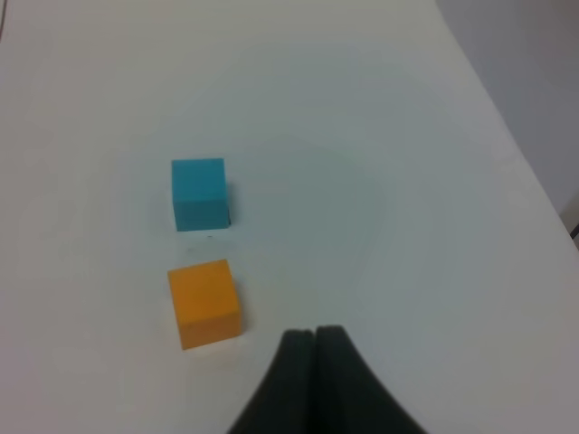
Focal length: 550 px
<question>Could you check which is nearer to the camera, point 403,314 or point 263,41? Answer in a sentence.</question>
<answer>The closer one is point 403,314.</answer>
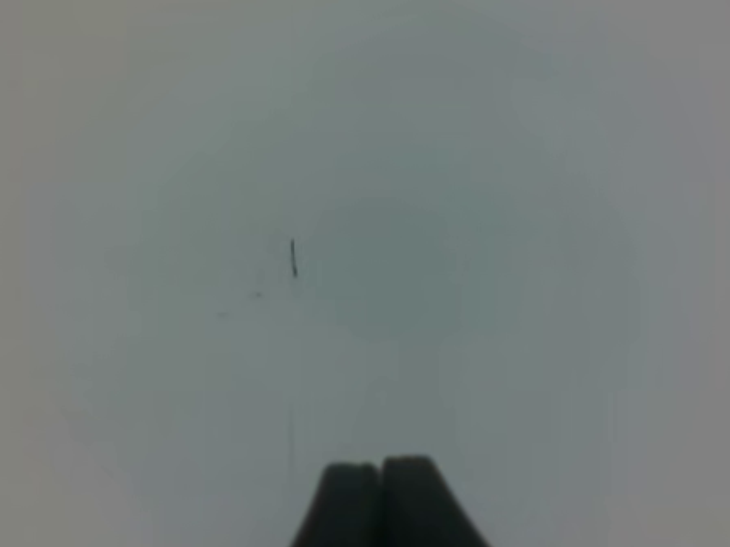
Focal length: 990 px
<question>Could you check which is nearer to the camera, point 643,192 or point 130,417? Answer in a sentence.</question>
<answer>The closer one is point 130,417.</answer>
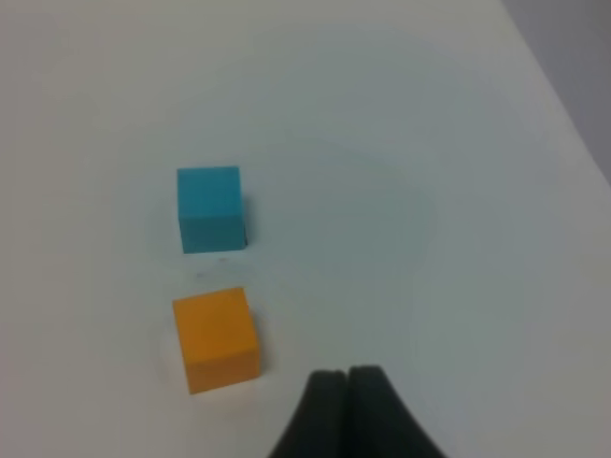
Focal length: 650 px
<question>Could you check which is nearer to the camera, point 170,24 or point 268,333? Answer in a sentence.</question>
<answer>The closer one is point 268,333.</answer>
